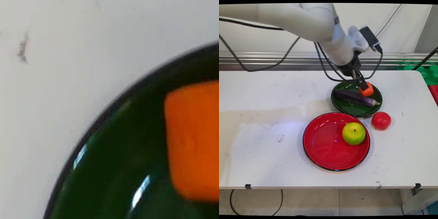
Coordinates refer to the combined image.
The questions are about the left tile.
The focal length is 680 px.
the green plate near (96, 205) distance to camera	34 cm
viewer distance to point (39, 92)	39 cm
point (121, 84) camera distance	37 cm
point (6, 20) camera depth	41 cm
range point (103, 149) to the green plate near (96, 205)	3 cm
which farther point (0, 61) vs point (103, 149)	point (0, 61)
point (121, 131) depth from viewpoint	34 cm
